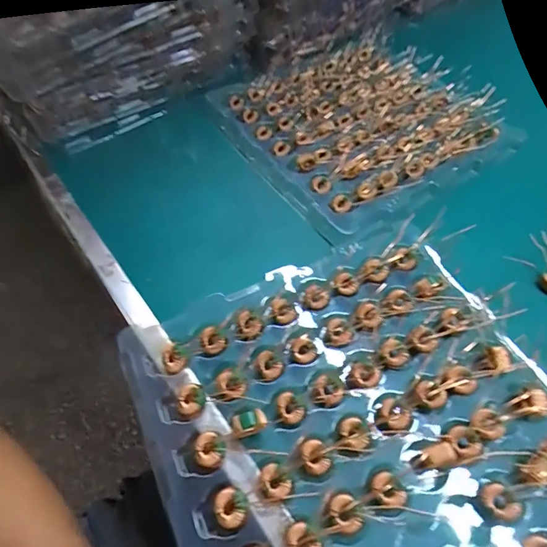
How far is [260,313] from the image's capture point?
321mm

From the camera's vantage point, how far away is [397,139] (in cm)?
45.3

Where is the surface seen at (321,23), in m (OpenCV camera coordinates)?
(0.074, -0.386, 0.597)

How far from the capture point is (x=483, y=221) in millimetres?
454

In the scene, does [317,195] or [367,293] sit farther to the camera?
[317,195]

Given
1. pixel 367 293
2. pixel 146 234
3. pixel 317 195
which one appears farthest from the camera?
pixel 146 234

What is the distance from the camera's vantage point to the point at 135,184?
0.595 metres

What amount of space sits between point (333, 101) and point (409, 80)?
0.373 ft

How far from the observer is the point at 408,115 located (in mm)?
485

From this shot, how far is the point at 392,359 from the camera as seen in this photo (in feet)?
0.992

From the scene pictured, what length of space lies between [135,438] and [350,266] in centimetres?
83.9

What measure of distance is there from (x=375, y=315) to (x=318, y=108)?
30.4 cm

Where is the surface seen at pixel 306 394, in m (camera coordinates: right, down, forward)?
(0.024, 0.089, 0.283)

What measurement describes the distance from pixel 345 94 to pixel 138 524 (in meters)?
0.554

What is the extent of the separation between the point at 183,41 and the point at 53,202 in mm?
261

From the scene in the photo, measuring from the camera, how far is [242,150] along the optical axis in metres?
0.498

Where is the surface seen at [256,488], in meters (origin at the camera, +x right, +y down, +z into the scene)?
(-0.011, 0.142, 0.256)

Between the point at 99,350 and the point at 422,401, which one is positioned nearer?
the point at 422,401

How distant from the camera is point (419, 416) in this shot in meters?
0.278

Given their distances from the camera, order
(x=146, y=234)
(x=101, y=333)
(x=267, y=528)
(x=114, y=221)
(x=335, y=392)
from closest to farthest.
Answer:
1. (x=267, y=528)
2. (x=335, y=392)
3. (x=114, y=221)
4. (x=146, y=234)
5. (x=101, y=333)

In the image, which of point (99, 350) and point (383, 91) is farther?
point (99, 350)

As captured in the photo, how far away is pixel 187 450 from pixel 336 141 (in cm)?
35.9

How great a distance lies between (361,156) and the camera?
0.440m
